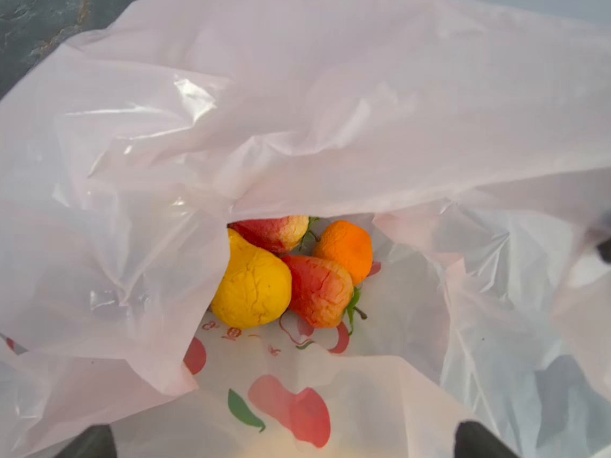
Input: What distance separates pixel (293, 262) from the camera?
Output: 30.4 cm
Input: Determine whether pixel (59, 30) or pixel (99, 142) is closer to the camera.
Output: pixel (99, 142)
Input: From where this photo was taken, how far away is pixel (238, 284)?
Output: 25.8 cm
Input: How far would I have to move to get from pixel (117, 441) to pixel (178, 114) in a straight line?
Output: 11.5 cm
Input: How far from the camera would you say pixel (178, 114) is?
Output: 10.8 cm
